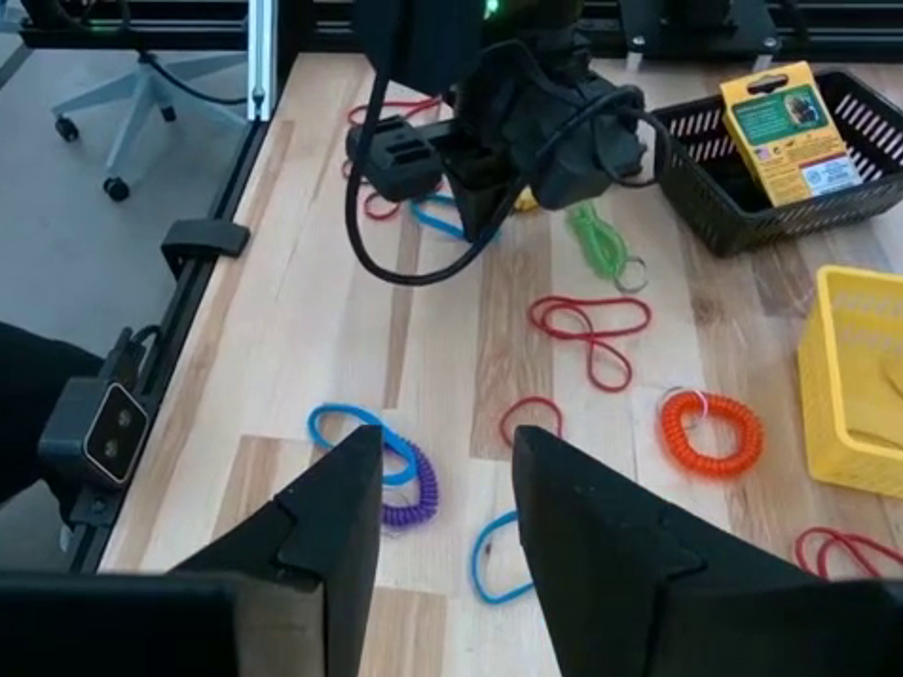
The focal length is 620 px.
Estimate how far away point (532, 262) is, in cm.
42.1
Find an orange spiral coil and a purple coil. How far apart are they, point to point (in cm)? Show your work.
Orange spiral coil: pixel (689, 401), depth ≈ 34.7 cm
Purple coil: pixel (408, 514), depth ≈ 32.1 cm
Gap across the image ≈ 16.9 cm
Depth gap = 34.7 - 32.1 = 2.6 cm
Straight-line distance = √(gap across the image² + depth gap²) = √(16.9² + 2.6²) = 17.1 cm
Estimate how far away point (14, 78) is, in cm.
219.6
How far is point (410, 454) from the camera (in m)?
0.340
